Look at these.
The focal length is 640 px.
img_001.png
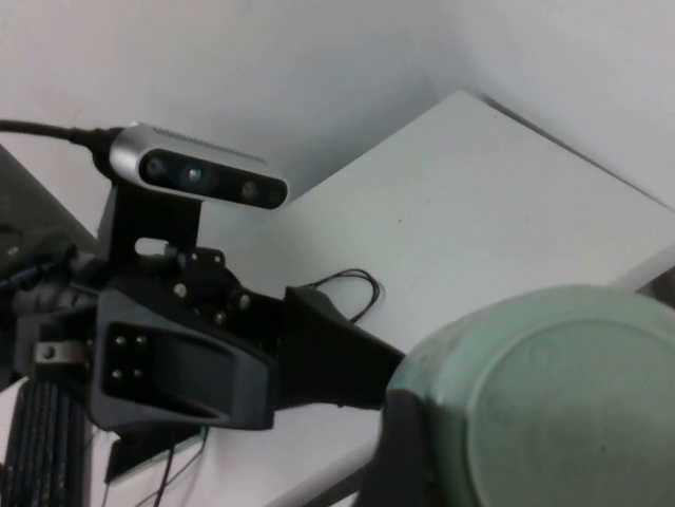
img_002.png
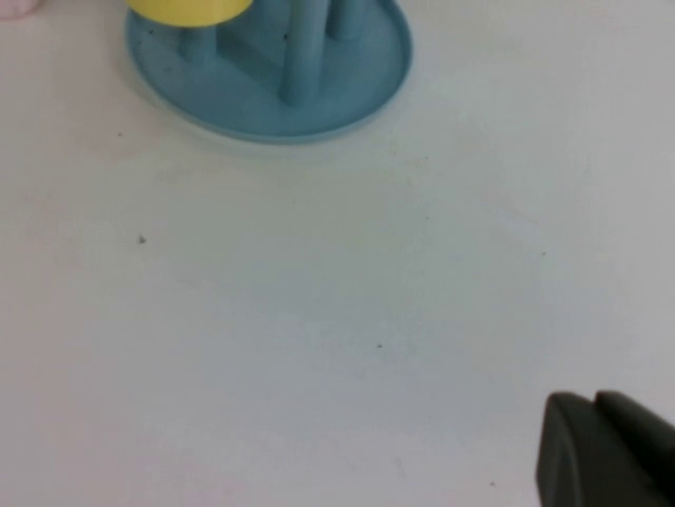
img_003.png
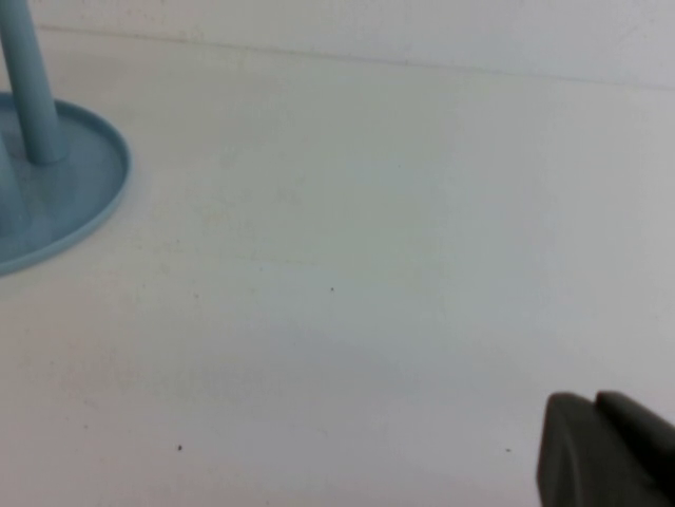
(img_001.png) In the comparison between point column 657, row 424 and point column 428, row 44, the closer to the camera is point column 657, row 424.
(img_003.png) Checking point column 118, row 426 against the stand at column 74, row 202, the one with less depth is point column 118, row 426.
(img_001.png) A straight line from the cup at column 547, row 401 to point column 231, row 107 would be one hundred fourteen centimetres long.
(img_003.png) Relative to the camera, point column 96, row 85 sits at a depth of forty-eight centimetres.
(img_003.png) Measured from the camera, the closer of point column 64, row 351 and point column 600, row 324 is point column 64, row 351.
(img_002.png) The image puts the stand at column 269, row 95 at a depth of forty centimetres.
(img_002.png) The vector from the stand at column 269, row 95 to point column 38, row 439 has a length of twenty-three centimetres.
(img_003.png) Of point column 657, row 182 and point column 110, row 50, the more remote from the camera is point column 110, row 50.
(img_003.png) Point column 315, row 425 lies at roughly twenty-eight centimetres from the camera.
